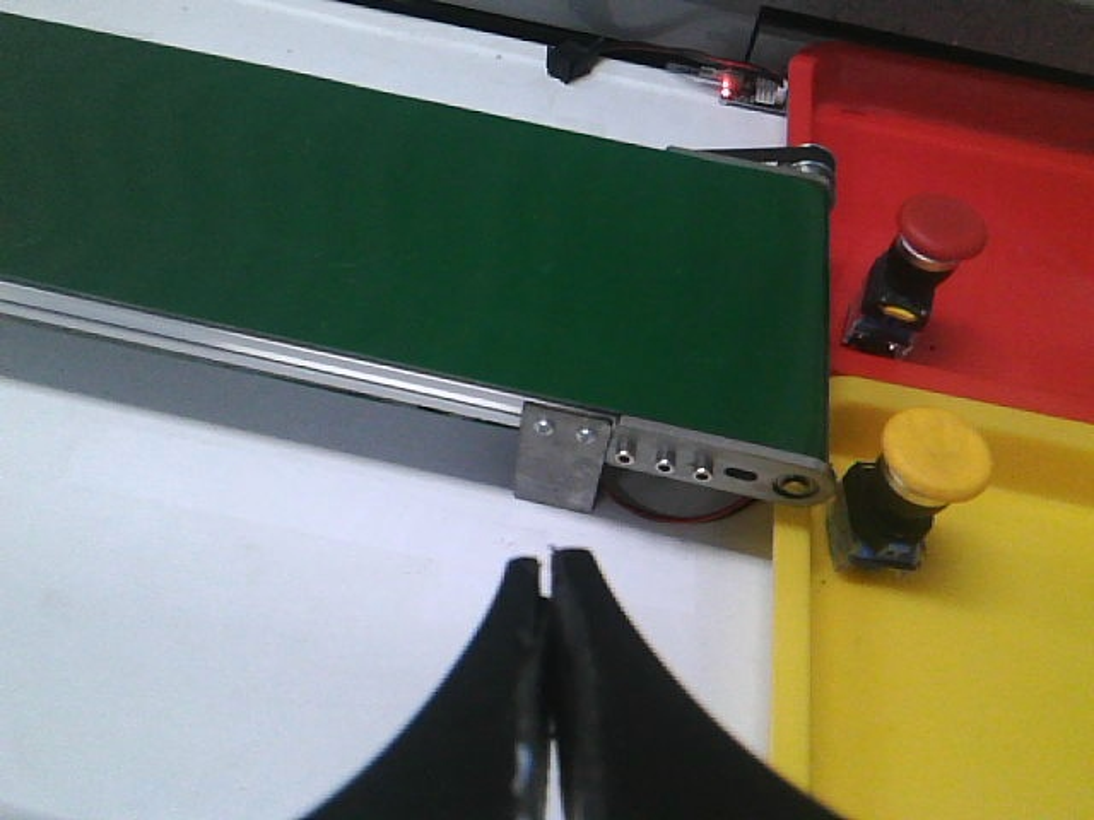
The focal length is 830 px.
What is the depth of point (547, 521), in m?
0.355
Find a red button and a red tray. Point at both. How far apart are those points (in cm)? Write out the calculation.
Red button: at (941, 226), depth ≈ 36.6 cm
Red tray: at (910, 127), depth ≈ 52.5 cm
Offset across the image ≈ 10.7 cm
Depth offset = 52.5 − 36.6 = 15.9 cm
Distance = √(offset across the image² + depth offset²) = √(10.7² + 15.9²) = 19.2 cm
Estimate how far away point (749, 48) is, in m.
0.534
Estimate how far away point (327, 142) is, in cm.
37.3
